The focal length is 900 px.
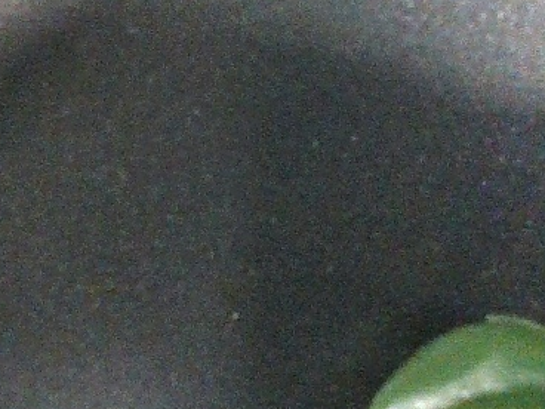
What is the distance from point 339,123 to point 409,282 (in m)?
0.020

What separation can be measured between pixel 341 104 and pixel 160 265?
28 millimetres

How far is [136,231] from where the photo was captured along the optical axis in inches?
4.10

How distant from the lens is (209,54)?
103mm

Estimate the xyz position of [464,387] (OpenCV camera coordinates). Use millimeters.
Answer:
(17, 17, 85)

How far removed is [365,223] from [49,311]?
3.8 centimetres

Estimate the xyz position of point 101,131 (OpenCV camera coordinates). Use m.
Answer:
(-0.020, -0.009, 0.103)

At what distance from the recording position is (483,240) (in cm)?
10.6

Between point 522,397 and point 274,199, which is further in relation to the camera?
point 274,199

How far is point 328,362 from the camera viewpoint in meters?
0.106

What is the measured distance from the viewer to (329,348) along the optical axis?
10.6cm

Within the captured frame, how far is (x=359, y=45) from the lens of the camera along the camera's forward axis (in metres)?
0.104

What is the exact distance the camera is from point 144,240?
10.4 centimetres

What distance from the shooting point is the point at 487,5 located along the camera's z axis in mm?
104

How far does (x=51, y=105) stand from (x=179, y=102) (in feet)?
0.049

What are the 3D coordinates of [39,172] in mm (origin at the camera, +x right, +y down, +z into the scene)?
(-27, -4, 103)

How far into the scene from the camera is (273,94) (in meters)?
0.104

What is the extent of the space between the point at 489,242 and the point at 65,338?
50 mm

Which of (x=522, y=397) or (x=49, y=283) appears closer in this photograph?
(x=522, y=397)

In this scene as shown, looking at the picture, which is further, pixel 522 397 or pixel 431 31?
pixel 431 31
